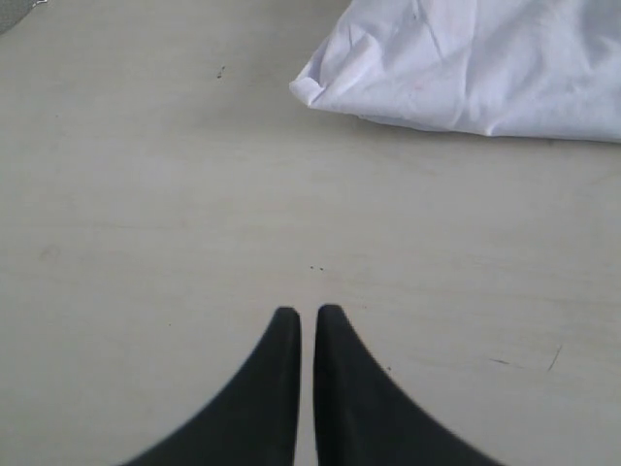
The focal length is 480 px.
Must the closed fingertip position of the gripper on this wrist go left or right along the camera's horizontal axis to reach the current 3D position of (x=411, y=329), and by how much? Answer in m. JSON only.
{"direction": "right", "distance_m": 0.060}

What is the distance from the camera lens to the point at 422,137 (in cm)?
32.1

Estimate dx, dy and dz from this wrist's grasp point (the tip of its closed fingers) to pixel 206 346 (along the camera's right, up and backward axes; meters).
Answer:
(-0.068, -0.057, -0.199)

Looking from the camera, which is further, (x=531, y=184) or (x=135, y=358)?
(x=135, y=358)

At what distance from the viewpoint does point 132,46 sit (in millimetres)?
464

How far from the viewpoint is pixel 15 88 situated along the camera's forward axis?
50.6 cm

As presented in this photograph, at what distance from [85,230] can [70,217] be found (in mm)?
24

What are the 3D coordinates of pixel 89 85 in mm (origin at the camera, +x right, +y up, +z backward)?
(-211, 122, -464)

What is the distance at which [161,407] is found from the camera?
1.031 ft

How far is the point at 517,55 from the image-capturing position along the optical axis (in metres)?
0.277

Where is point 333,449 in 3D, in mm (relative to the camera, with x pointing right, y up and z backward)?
(3, -32, -65)

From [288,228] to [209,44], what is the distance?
0.202m

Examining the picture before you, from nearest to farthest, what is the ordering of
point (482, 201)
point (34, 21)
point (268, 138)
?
point (482, 201) < point (268, 138) < point (34, 21)

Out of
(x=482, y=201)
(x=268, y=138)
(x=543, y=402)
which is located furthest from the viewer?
(x=268, y=138)

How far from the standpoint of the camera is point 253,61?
40.0cm

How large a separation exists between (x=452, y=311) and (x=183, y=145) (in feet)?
0.809

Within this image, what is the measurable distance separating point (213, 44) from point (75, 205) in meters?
0.184

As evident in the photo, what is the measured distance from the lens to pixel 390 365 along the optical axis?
27.5 cm

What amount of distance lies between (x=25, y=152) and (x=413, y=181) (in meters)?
0.371

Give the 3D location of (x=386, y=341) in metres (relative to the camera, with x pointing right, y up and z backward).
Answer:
(0.046, -0.075, -0.281)

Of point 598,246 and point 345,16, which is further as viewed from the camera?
point 345,16

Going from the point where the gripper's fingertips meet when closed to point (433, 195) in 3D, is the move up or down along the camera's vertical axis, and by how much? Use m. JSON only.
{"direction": "up", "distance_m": 0.043}

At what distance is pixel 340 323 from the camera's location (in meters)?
0.104

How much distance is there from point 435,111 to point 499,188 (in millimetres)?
61

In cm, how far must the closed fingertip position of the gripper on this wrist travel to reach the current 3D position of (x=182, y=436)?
5.7

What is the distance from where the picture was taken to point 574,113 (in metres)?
0.269

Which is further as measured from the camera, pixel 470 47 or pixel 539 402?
pixel 470 47
